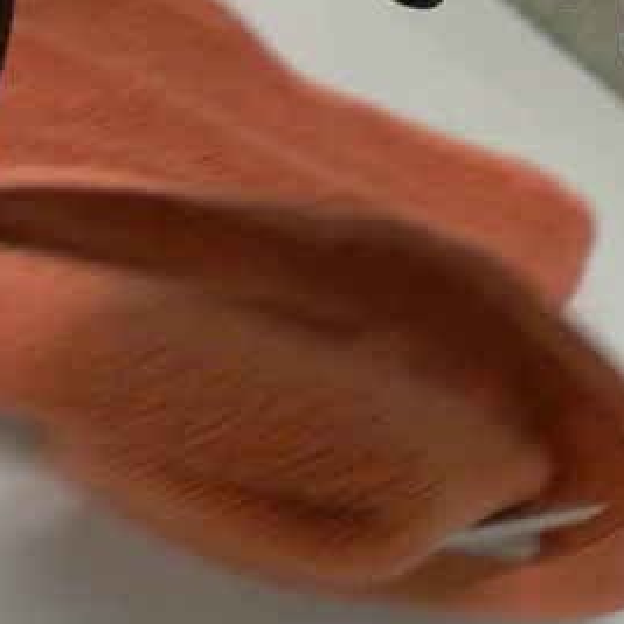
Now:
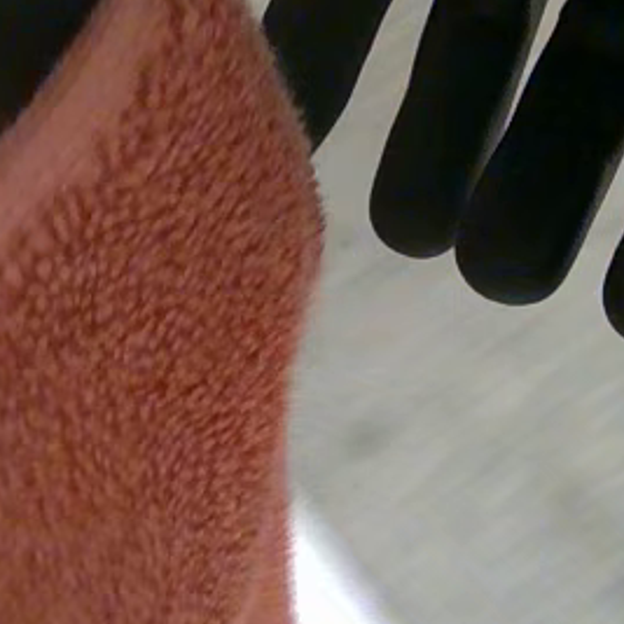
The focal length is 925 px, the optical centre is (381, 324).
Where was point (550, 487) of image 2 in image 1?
out of view
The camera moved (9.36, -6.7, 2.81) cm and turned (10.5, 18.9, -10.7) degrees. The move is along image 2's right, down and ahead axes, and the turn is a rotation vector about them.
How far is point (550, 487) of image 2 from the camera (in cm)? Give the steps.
In image 1: out of view, so can't triangulate
Depth: about 59.7 cm
